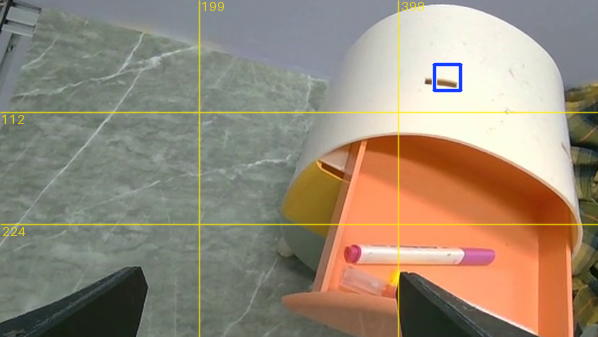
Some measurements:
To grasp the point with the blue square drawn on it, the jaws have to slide right.
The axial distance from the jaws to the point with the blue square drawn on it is 21 centimetres.
